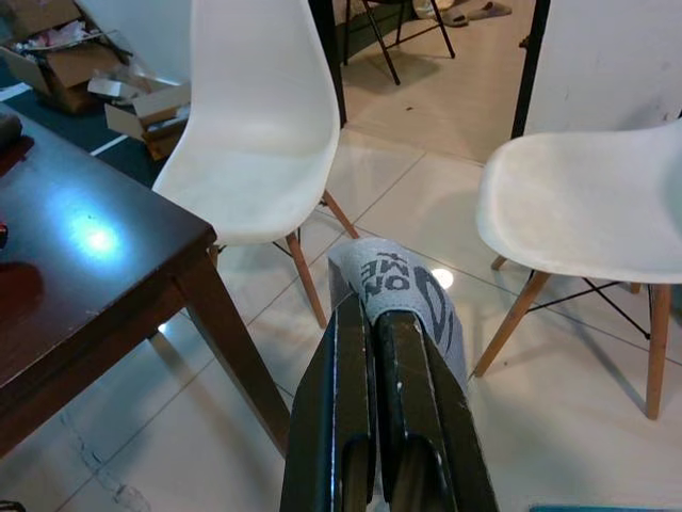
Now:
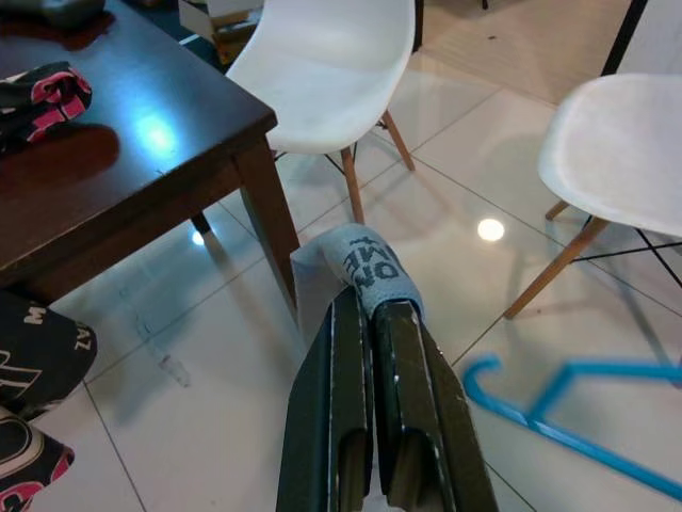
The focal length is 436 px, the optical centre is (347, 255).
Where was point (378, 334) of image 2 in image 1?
on the gripper
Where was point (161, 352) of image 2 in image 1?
[114, 483]
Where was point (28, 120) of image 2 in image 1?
out of view
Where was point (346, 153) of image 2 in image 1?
[291, 235]
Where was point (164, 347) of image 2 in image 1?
[118, 475]
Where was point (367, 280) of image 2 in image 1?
on the gripper
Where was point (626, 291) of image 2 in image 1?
[580, 329]
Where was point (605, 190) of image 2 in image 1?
[543, 242]
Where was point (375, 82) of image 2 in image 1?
[309, 166]
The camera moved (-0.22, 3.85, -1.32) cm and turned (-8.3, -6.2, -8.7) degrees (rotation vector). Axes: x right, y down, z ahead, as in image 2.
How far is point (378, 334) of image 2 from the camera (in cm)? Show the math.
Match in image 1: it moves with the camera, so can't triangulate
Depth by eye ≈ 8.4 cm
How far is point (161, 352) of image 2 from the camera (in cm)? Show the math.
Match in image 1: (114, 483)
Lens distortion: small
With the camera's turn undone = (114, 483) rotated by (8.3, 6.2, 8.7) degrees = (159, 369)
Shift in y = 369 - 352 = 17 px
Pixels from centre = 369 - 255 = 114 px
Depth = (focal length × move down - pixels from centre × move ahead) / shift = (436 × 3.85 - 114 × (-1.32)) / 17 = (1678.6 - (-150.48)) / 17 = 1829.08 / 17 = 107.6 cm
